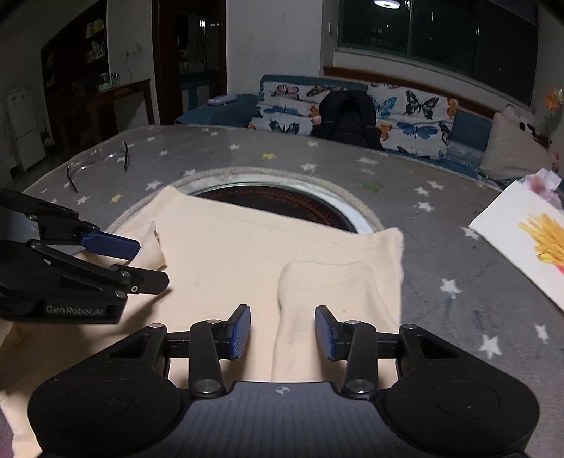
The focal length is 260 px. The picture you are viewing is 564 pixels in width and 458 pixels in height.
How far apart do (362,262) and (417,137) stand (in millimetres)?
1532

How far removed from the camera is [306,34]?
4.721ft

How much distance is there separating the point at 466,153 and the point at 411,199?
5.224ft

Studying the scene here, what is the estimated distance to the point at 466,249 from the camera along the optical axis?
24.4cm

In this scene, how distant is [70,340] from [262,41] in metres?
2.180

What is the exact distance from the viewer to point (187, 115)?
4.154 feet

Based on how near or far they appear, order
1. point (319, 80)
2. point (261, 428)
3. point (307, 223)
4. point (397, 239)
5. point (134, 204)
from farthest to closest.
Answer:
point (319, 80) → point (134, 204) → point (307, 223) → point (397, 239) → point (261, 428)

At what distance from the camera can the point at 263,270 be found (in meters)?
0.215

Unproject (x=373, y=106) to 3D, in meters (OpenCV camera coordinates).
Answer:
(0.484, -0.765, 1.209)

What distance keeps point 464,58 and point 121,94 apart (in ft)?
10.622

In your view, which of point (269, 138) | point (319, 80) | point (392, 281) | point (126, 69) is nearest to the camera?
point (392, 281)

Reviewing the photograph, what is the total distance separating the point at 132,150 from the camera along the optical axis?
468 millimetres

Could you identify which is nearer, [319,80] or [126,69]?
[319,80]

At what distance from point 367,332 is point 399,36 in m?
2.703

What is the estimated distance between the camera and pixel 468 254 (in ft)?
0.782

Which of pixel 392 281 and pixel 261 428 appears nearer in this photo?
pixel 261 428

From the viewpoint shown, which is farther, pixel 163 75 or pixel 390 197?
pixel 163 75

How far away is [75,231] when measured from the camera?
0.469 feet

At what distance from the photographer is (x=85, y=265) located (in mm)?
114

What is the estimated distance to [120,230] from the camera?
258 mm

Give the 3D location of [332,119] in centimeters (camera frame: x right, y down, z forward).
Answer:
(25.9, -67.4, 125.0)

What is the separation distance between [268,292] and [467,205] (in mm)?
327

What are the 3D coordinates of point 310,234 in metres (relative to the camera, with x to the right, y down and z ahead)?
(0.026, -0.013, 0.253)
